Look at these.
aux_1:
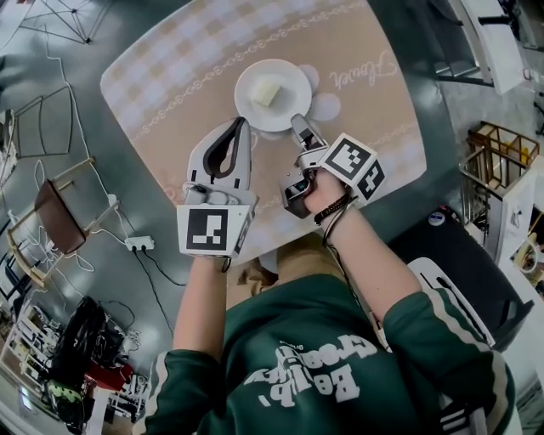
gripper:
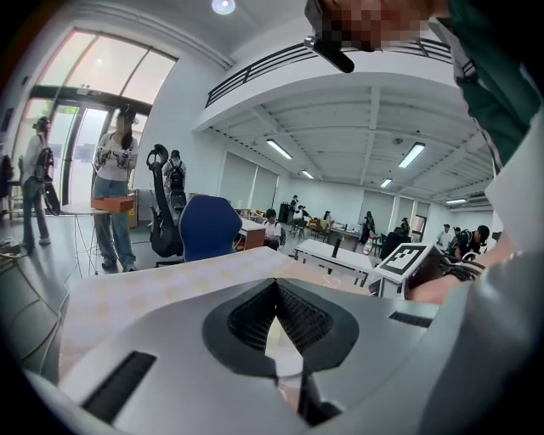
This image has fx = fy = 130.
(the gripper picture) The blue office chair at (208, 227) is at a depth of 83 centimetres.
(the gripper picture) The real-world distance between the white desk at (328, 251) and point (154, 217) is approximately 153 centimetres.
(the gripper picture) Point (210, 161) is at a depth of 328 centimetres.
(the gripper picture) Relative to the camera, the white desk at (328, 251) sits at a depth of 116 centimetres.
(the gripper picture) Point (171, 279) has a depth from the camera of 23 centimetres.
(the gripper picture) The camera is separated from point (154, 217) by 77 centimetres.
